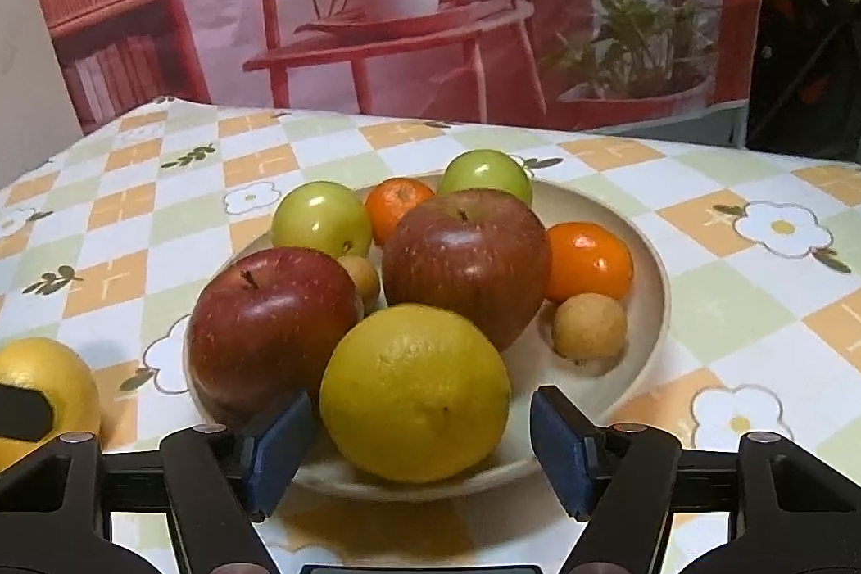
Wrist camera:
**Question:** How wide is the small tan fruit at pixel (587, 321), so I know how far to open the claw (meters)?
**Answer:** Around 0.028 meters.

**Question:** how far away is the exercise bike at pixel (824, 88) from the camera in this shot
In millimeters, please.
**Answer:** Around 992 millimeters.

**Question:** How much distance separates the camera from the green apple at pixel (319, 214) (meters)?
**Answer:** Around 0.272 meters.

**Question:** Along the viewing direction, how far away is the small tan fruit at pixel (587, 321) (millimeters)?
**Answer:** Around 216 millimeters.

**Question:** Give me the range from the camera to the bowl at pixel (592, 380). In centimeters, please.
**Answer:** Around 21.9 centimeters.

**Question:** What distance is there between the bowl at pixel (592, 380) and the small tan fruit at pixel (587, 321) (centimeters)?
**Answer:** Around 2.3 centimeters.

